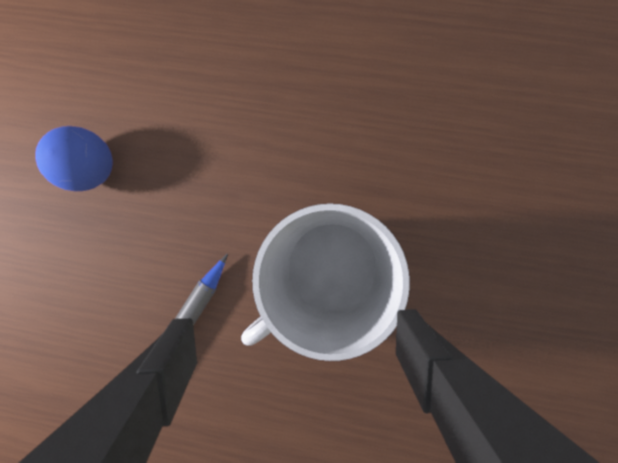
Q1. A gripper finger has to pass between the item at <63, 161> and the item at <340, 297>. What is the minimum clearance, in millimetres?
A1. 173

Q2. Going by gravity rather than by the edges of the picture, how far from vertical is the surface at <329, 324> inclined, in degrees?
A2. 3

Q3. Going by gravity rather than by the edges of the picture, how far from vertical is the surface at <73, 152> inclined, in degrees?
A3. 55

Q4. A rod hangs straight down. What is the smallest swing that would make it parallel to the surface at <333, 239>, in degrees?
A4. 90

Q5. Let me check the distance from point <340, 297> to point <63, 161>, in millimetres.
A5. 257

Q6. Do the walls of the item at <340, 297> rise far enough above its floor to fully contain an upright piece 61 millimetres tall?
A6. Yes

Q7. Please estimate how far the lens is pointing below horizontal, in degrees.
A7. 85

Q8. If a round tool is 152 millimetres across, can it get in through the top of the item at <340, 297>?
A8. No

